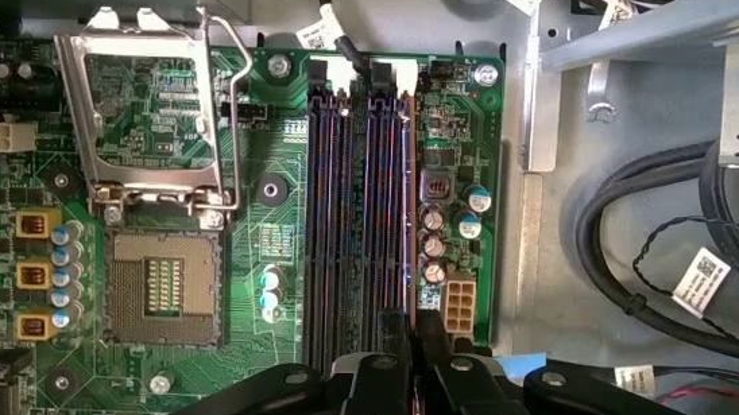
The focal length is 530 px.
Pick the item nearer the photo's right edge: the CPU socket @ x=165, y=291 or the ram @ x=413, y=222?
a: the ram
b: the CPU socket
a

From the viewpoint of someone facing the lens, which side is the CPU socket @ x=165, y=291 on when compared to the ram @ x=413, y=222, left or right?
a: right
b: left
a

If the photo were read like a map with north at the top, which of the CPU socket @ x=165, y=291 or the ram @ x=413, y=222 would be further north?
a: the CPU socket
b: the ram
b

